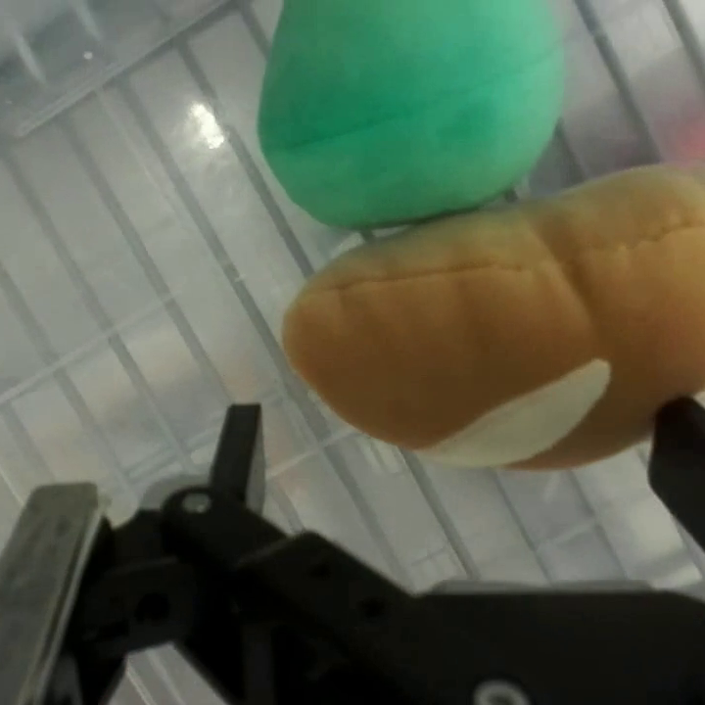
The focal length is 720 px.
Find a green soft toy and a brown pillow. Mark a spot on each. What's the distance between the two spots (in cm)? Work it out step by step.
Green soft toy: at (411, 109), depth: about 14.3 cm
Brown pillow: at (539, 313), depth: about 13.9 cm
Gap across the image: about 4.8 cm
Depth gap = 14.3 - 13.9 = 0.4 cm
Distance = sqrt(gap across the image^2 + depth gap^2) = sqrt(4.8^2 + 0.4^2) = 4.8 cm
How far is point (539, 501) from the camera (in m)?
0.21
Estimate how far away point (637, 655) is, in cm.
8.6
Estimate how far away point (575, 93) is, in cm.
19.3
